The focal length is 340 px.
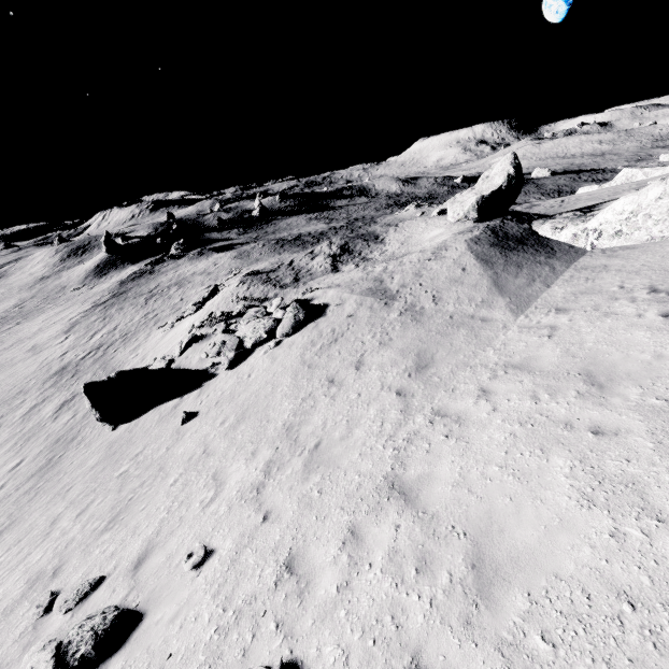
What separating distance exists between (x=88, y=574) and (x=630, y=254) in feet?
57.2

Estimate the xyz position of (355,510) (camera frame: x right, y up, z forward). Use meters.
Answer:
(0.37, -3.12, 6.08)

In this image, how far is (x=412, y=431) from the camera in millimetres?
7401

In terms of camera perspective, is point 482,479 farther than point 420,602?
Yes

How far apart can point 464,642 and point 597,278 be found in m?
10.7

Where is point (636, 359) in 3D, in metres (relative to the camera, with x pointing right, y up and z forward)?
(5.69, -0.48, 6.44)

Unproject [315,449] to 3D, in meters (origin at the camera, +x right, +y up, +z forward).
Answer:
(-0.44, -2.73, 8.18)

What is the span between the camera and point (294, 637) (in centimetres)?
453

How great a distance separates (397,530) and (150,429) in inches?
471

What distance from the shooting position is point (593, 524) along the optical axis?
4105mm

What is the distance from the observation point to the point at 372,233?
3114 centimetres

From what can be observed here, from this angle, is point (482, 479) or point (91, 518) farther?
point (91, 518)

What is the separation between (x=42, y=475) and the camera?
14.5 metres

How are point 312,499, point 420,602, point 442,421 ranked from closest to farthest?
point 420,602, point 312,499, point 442,421

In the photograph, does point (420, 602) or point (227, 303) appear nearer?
point (420, 602)

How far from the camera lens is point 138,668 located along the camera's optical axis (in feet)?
17.0

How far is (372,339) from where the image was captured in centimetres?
1193

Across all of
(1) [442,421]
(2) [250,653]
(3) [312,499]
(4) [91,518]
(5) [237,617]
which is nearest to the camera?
(2) [250,653]

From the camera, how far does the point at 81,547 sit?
28.9ft

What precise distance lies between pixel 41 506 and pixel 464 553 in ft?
48.0

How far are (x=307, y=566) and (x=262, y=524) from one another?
5.18 feet

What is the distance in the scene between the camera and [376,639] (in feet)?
13.3

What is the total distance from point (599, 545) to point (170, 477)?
33.1 ft
